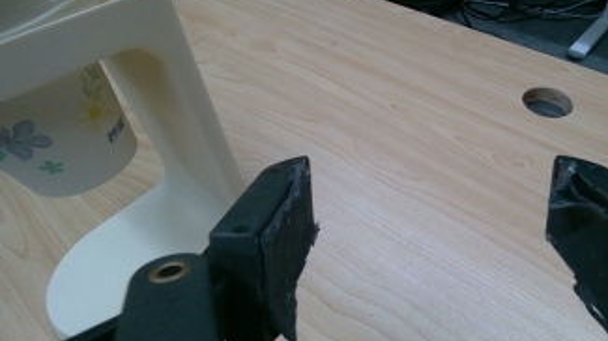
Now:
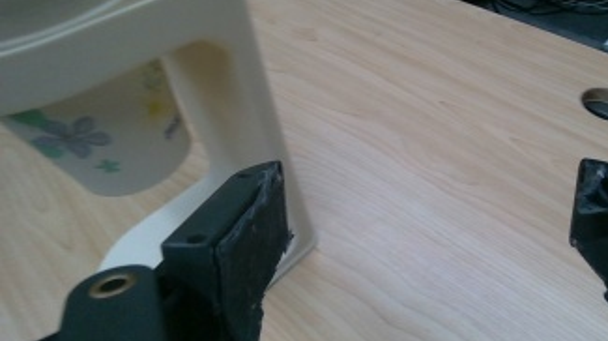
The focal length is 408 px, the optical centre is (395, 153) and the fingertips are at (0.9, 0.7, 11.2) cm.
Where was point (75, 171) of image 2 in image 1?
[19, 173]
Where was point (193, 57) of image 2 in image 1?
[131, 65]
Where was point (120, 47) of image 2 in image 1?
[53, 55]
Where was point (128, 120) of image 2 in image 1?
[68, 124]
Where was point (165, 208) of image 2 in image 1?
[122, 213]
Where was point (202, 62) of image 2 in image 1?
[141, 70]
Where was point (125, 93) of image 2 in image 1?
[64, 98]
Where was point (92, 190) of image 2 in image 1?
[38, 191]
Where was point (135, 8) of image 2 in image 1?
[69, 19]
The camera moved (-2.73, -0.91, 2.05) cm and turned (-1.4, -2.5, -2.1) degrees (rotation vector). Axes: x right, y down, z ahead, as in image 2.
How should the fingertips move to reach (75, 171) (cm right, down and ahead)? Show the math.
Same point in image 1: (19, 173)
Lens distortion: small
Without the rotation = (19, 173) rotated by (1.4, 2.5, 2.1) degrees = (51, 150)
Shift in x = 51 − 75 = -24 px
Pixels from centre = 51 − 395 = -344 px
Depth = (focal length × move right − pixels from centre × move ahead) / shift = (408 × (-2.73) − (-344) × 2.05) / (-24) = (-1113.84 − (-705.2)) / (-24) = -408.64 / (-24) = 17.0 cm
Right of the camera ≈ -13.5 cm
Down from the camera ≈ 0.8 cm
From the fingertips = (right, down, depth) − fingertips = (-13.5, 0.8, 17.0) − (0.9, 0.7, 11.2) = (-14.4, 0.1, 5.8) cm
If I closed now, would that point be between the fingertips? no
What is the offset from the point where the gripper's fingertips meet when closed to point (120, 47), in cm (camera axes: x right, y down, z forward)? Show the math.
Same point in image 1: (53, 55)
Lens distortion: small
Without the rotation = (53, 55) rotated by (1.4, 2.5, 2.1) degrees = (84, 36)
Shift in x = 84 − 120 = -36 px
Pixels from centre = 84 − 395 = -311 px
Depth = (focal length × move right − pixels from centre × move ahead) / shift = (408 × (-2.73) − (-311) × 2.05) / (-36) = (-1113.84 − (-637.55)) / (-36) = -476.29 / (-36) = 13.2 cm
Right of the camera = (x − centre x) × depth / focal length = (120 − 395) × 13.2 / 408 = -8.9 cm
Down from the camera = (y − centre y) × depth / focal length = (47 − 153) × 13.2 / 408 = -3.4 cm
From the fingertips = (right, down, depth) − fingertips = (-8.9, -3.4, 13.2) − (0.9, 0.7, 11.2) = (-9.8, -4.1, 2.0) cm
If I closed now, would that point be between the fingertips? no
